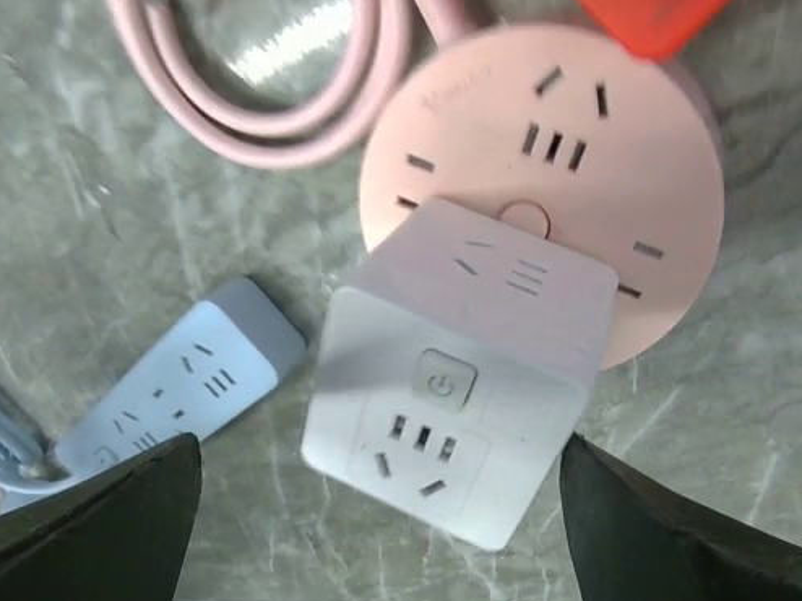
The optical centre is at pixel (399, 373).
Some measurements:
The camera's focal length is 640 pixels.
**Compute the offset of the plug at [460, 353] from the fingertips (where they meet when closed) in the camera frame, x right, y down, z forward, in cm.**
(1.8, -2.3, -1.5)

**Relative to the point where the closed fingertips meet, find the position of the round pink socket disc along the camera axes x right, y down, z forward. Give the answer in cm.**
(4.0, -8.1, 1.3)

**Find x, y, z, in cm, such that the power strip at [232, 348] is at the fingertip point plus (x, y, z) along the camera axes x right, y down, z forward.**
(-5.9, -2.8, 9.8)

